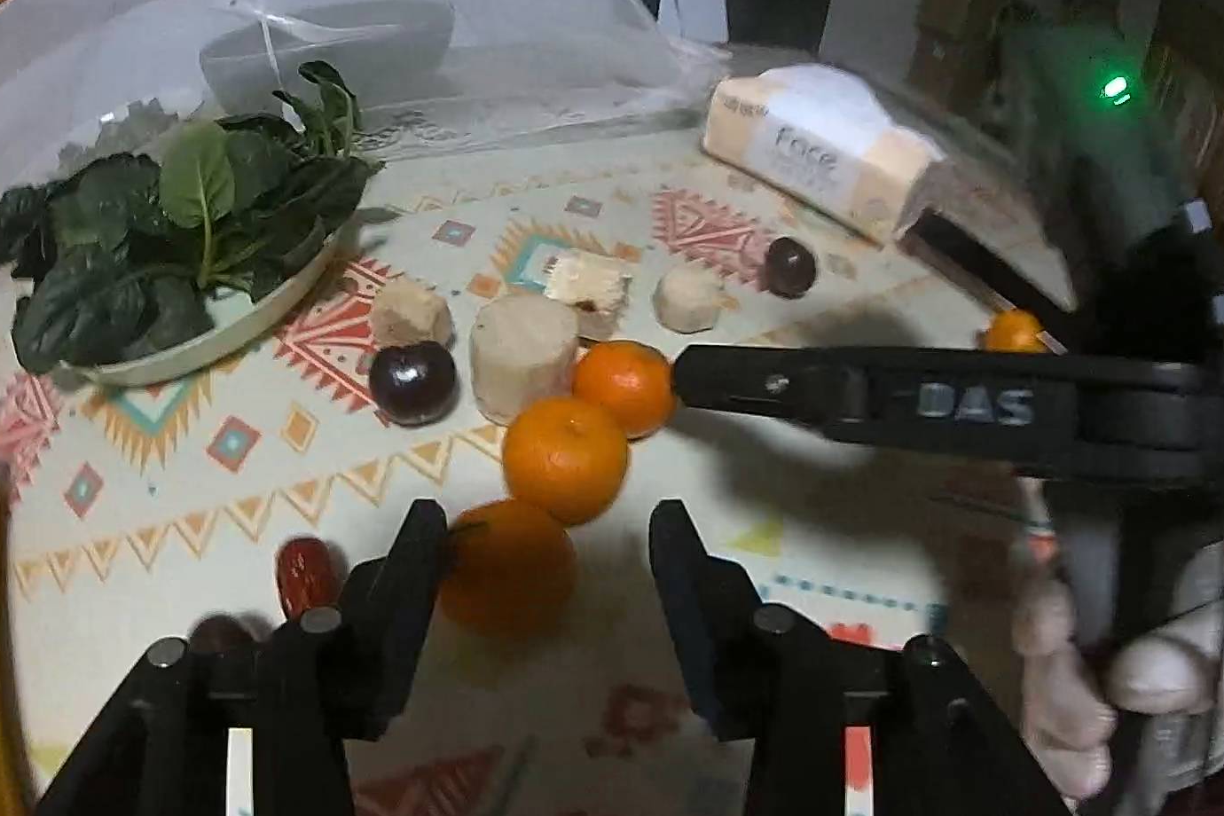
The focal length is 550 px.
If the tangerine near (563, 453) stays put and the red date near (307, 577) is nudged so they touch, which way is the red date nudged, left or right, as the camera sees it? -> right
From the viewpoint of someone standing in front of the camera but facing toward the lens, on which side, right or left, does the tangerine near (563, 453) sit relative to the red date? -> left
To get the dark round fruit near (411, 381) more centred, should the arm rotate the camera a bit right? -> no
